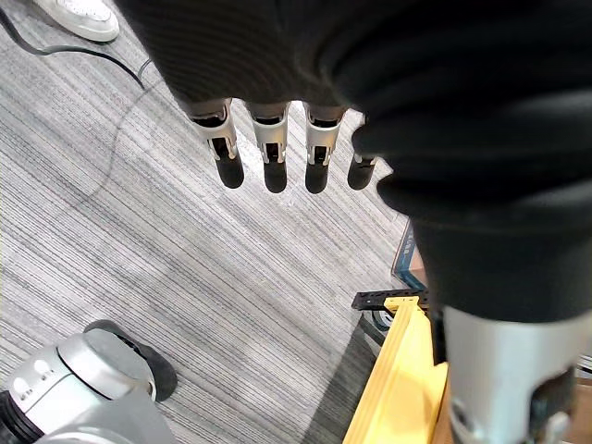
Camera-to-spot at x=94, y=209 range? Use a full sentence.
From the viewpoint of this photo, the spot at x=94, y=209 is 500 mm away.
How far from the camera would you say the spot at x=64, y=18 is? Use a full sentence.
Looking through the camera, the spot at x=64, y=18 is about 533 mm away.
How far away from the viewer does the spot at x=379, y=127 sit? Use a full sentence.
The z-distance from the camera to the spot at x=379, y=127 is 56 mm.
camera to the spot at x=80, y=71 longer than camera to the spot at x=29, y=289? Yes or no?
yes
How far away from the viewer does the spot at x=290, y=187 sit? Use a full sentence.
From where the picture was taken, the spot at x=290, y=187 is about 720 mm away.
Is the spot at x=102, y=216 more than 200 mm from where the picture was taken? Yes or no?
yes
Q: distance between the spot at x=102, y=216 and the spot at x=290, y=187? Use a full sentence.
The Euclidean distance from the spot at x=102, y=216 to the spot at x=290, y=187 measures 405 mm.
